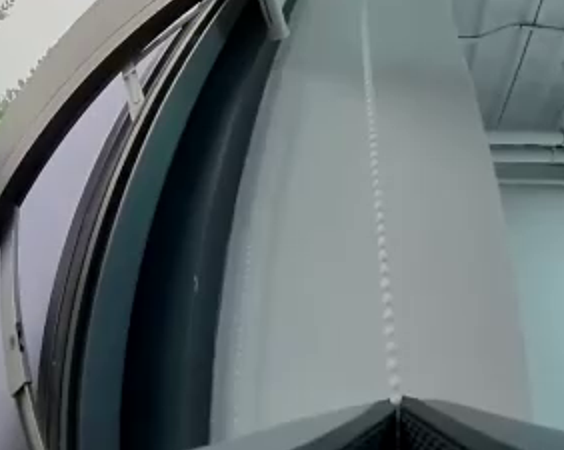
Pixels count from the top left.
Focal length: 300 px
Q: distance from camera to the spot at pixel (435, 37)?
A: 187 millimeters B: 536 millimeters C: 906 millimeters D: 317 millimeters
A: D
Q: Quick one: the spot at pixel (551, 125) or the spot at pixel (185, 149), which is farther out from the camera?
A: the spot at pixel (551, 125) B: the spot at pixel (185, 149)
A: A
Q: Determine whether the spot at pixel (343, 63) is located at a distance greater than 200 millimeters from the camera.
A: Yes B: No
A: A
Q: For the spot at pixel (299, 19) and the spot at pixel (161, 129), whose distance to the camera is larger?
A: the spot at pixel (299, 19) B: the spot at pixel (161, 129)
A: A
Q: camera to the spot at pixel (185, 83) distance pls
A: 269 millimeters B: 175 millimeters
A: A
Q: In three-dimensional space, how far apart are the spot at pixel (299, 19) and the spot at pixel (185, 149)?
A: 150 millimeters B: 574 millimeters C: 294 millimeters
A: C
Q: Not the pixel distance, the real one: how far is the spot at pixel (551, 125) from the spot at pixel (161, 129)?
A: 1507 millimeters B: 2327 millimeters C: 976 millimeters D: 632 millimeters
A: B
